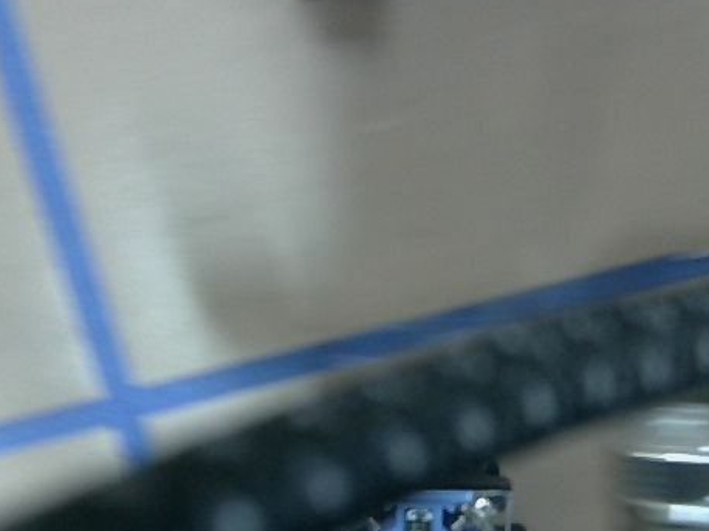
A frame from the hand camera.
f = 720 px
How far is the point at (390, 144) from me, looking through this camera? Report lengths in centimeters. 21 centimeters
What distance is the point at (488, 44) from the camera at? Report lengths in centimeters. 21 centimeters
From the camera's point of view, is the point at (332, 260) more than 50 centimeters away? no
Find the depth of the point at (279, 3). Report lengths in centimeters. 20 centimeters
